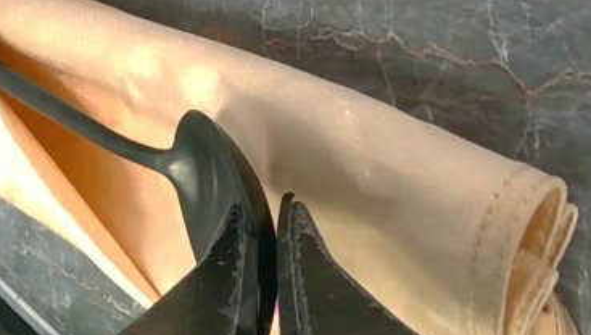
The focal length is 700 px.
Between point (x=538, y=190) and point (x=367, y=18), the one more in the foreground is point (x=538, y=190).
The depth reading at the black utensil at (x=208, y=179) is 0.151 m.
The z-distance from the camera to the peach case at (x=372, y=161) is 0.146 m.
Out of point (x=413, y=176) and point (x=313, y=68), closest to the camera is point (x=413, y=176).
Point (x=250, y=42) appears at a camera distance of 0.183 m.
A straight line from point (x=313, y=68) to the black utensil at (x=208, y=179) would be 0.042 m long.
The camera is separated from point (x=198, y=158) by 0.154 m.
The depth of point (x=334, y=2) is 0.162 m.
